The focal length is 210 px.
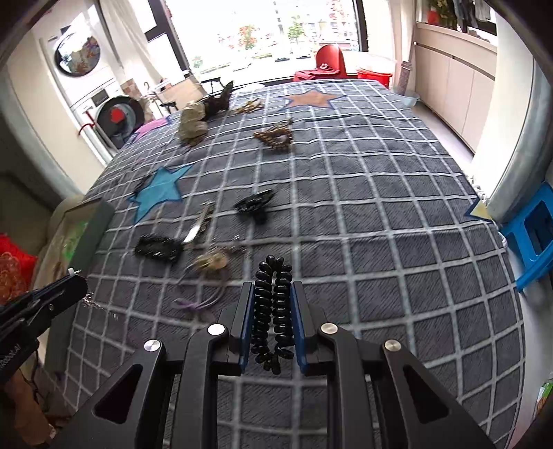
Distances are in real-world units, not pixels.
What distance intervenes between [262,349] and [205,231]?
0.481 feet

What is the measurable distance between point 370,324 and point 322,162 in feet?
0.61

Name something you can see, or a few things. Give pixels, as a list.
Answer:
- black spiral hair tie (273, 311)
- blue stool (532, 235)

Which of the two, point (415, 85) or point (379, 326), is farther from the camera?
point (415, 85)

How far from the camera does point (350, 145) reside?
252 millimetres

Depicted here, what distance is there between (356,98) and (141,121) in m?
1.94

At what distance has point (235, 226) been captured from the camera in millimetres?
212

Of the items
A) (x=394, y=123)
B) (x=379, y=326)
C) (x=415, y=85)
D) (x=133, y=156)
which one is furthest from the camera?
(x=415, y=85)

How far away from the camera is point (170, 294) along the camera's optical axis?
0.600 ft

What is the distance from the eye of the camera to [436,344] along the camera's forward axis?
4.26 inches

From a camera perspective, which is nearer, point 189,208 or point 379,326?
point 379,326

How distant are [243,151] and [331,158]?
12.7 centimetres

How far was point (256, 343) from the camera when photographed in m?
0.10

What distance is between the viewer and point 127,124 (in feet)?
4.59

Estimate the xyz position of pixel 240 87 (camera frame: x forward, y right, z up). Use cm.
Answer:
(173.5, -30.3, 148.5)

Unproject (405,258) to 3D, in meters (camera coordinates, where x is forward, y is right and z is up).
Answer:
(0.154, 0.115, -0.019)

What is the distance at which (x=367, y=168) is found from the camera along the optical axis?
22.2 cm

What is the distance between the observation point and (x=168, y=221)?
0.786ft
